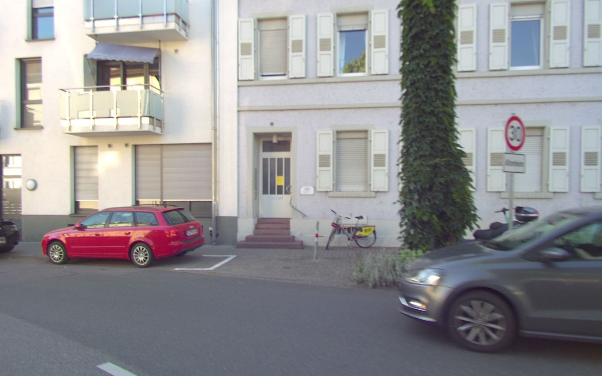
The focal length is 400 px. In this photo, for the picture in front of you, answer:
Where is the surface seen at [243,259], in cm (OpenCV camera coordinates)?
(-163, 196, 1130)

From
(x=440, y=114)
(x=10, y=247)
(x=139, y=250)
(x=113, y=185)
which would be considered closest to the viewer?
(x=440, y=114)

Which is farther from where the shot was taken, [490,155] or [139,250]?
[490,155]

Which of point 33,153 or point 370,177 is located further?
point 33,153

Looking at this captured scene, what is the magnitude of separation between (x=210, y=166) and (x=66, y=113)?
15.9ft

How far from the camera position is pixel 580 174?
1172 centimetres

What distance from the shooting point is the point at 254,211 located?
13295mm

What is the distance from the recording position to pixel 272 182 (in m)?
13.6

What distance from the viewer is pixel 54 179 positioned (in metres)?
14.1

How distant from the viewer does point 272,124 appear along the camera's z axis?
13.0m

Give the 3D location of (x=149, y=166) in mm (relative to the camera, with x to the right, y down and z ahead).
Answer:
(-5173, -705, 13707)

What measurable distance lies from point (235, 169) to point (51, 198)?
6.84 m

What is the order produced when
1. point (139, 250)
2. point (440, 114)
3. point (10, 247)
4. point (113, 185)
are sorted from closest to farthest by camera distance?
point (440, 114)
point (139, 250)
point (10, 247)
point (113, 185)

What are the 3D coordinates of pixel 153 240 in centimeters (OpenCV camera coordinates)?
(-353, 122, 954)

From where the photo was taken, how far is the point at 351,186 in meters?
12.8

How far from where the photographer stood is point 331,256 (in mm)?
11570

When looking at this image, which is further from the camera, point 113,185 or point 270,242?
point 113,185

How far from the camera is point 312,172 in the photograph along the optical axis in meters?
12.8

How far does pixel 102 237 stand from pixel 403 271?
7.27m

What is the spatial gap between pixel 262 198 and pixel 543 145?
8742 mm

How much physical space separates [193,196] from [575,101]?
11.9 m

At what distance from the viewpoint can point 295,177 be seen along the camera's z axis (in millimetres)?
12814

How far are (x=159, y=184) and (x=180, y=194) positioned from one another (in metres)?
0.86
